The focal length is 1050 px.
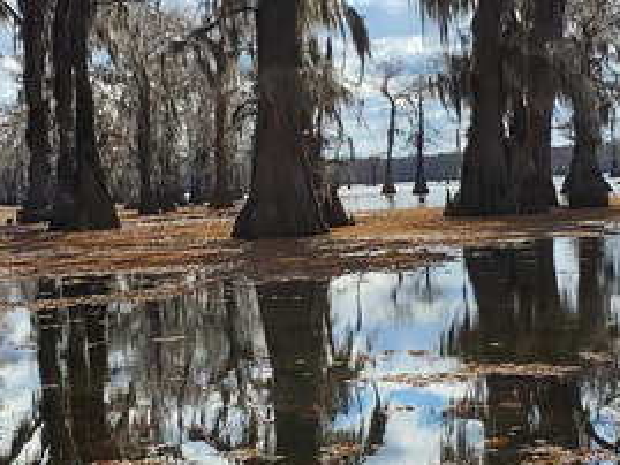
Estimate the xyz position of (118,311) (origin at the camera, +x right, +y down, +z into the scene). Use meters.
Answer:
(-1.67, 0.69, 9.19)

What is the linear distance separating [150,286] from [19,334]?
3215 mm

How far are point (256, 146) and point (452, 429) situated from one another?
45.3 ft

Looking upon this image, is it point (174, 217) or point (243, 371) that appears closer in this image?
point (243, 371)

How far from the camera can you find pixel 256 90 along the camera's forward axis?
18.2 meters

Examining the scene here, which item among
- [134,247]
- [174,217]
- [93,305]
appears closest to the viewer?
[93,305]

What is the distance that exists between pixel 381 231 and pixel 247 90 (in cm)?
2170

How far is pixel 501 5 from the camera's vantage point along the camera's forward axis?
2220 cm

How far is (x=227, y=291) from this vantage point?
34.2 feet

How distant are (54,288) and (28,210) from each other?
21727mm

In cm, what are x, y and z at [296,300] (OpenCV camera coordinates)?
(-12, 60, 938)

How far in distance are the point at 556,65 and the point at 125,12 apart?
11649mm

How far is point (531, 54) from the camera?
2257 centimetres

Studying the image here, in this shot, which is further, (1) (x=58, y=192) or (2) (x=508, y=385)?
(1) (x=58, y=192)

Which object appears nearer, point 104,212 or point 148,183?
point 104,212

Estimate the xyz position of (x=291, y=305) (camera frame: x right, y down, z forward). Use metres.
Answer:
(-0.16, 0.63, 9.10)

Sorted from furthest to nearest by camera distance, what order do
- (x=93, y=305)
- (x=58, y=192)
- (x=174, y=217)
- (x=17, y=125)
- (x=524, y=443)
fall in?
1. (x=17, y=125)
2. (x=174, y=217)
3. (x=58, y=192)
4. (x=93, y=305)
5. (x=524, y=443)

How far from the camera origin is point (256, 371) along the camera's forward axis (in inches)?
241

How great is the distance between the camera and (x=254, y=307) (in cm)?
911

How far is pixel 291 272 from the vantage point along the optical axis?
11953 mm

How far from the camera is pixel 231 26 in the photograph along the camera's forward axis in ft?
82.5

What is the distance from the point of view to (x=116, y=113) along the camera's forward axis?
49.2m

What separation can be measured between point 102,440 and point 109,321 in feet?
13.0
